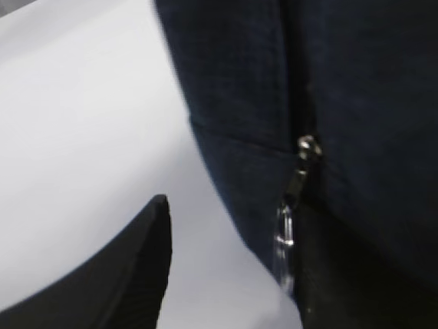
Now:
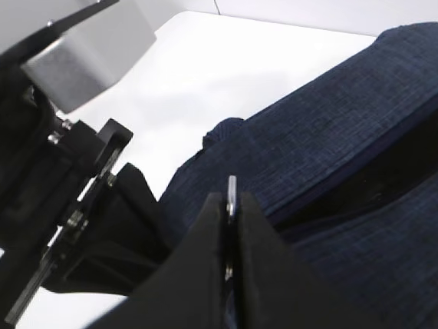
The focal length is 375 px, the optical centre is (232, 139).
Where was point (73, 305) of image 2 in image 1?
[26, 146]
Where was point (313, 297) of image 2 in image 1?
on the gripper
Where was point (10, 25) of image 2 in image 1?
out of view
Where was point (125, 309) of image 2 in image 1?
on the gripper
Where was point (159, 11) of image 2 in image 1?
out of view
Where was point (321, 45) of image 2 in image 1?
out of view
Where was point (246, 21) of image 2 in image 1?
out of view
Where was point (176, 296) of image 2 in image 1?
on the gripper
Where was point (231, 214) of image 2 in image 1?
on the gripper
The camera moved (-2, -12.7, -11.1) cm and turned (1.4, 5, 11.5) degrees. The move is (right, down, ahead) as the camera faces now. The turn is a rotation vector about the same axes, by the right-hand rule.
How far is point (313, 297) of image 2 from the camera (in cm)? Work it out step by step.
Match in image 1: it moves with the camera, so can't triangulate
Depth ≈ 6.7 cm
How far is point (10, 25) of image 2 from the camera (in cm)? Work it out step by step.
Match in image 1: out of view, so can't triangulate
Depth ≈ 90.1 cm
